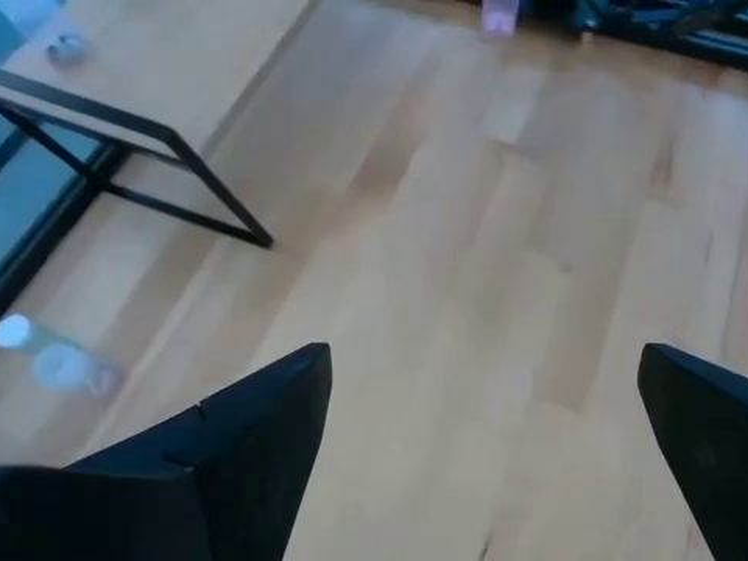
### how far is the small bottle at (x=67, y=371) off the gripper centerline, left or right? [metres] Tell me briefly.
Probably 0.295 m left.

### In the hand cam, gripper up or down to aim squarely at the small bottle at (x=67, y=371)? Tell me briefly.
It's down.

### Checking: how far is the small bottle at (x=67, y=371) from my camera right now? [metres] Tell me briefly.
Around 0.382 m.

